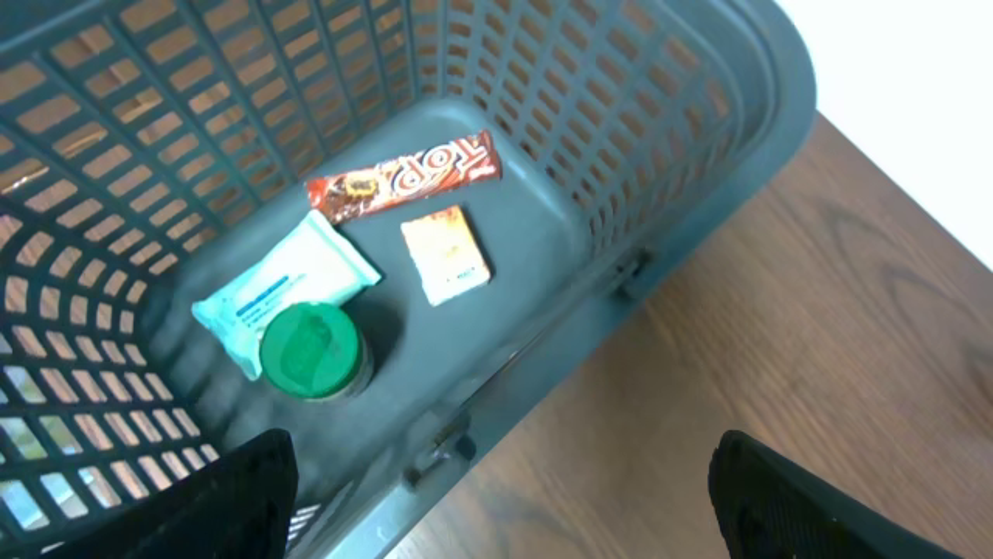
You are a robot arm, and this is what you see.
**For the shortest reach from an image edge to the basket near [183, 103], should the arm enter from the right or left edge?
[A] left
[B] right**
A

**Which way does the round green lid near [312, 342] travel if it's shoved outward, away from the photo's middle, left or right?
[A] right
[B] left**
B

